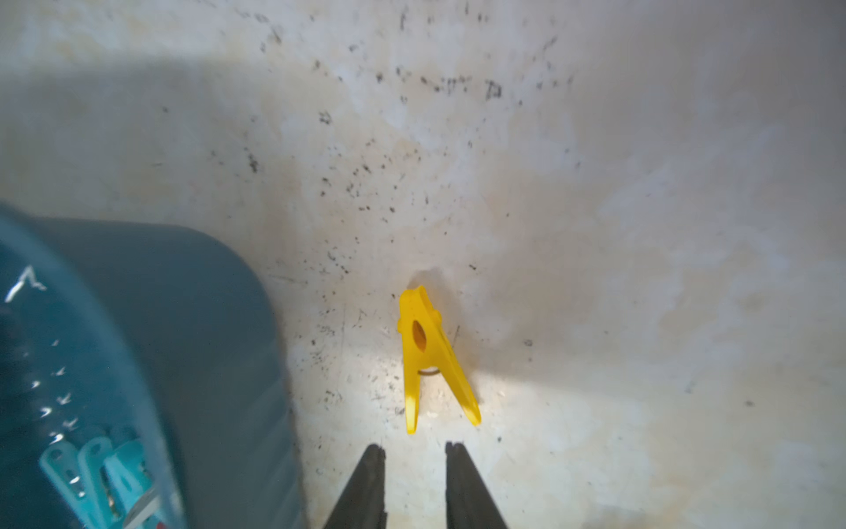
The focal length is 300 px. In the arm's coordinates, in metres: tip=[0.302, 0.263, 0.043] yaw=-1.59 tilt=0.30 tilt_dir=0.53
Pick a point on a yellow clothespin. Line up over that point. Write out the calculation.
Yellow clothespin: pixel (427, 349)
Going straight down, the gripper lands at: (430, 391)
Error right in the image ≈ 0.001 m
Error up in the image ≈ 0.022 m
Image right, in the arm's axes = (cos(yaw), sin(yaw)) = (cos(-1.59), sin(-1.59)) = (-0.019, -1.000)
Image up, in the arm's axes = (-sin(yaw), cos(yaw)) = (1.000, -0.019)
Move = error right × image right + error up × image up = 0.001 × (-0.019, -1.000) + 0.022 × (1.000, -0.019) = (0.022, -0.001) m
Target = tip + move = (0.302, 0.263) + (0.022, -0.001) = (0.324, 0.262) m
Distance to move = √(0.022² + (-0.001)²) = 0.022 m
Lined up already (within 0.02 m)? 0.022 ≥ 0.02, so no
